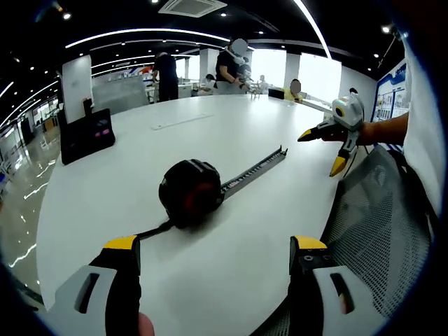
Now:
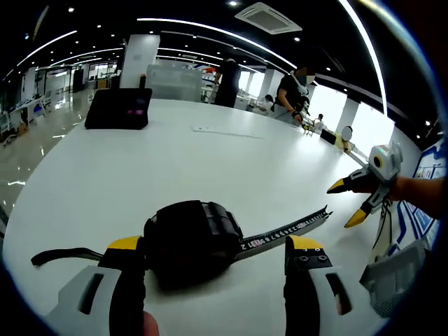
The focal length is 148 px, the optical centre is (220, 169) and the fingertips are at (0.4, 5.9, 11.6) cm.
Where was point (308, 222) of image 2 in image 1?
[268, 160]
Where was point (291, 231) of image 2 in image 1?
[256, 170]
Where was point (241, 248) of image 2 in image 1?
[224, 190]
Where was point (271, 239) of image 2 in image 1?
[243, 178]
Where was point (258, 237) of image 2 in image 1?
[234, 180]
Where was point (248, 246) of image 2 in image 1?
[228, 187]
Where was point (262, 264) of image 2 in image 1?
[242, 197]
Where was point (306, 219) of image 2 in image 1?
[266, 159]
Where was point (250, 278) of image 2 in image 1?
[237, 209]
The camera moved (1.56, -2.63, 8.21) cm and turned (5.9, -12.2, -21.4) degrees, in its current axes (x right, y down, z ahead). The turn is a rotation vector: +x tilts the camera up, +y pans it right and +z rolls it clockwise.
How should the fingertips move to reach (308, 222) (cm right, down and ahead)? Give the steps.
In image 1: (268, 160)
Lens distortion: too large to triangulate
Depth ≈ 22.4 cm
Right of the camera ≈ 16.1 cm
Down from the camera ≈ 9.6 cm
From the fingertips = (right, down, depth) - fingertips = (16.1, 9.6, 22.4) - (0.4, 5.9, 11.6) = (15.7, 3.7, 10.8) cm
Between the fingers? no
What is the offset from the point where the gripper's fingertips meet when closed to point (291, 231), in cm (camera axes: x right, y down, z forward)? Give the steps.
In image 1: (256, 170)
Lens distortion: too large to triangulate
Depth ≈ 20.1 cm
Right of the camera ≈ 11.3 cm
Down from the camera ≈ 9.8 cm
From the fingertips = (right, down, depth) - fingertips = (11.3, 9.8, 20.1) - (0.4, 5.9, 11.6) = (10.9, 3.9, 8.5) cm
Between the fingers? no
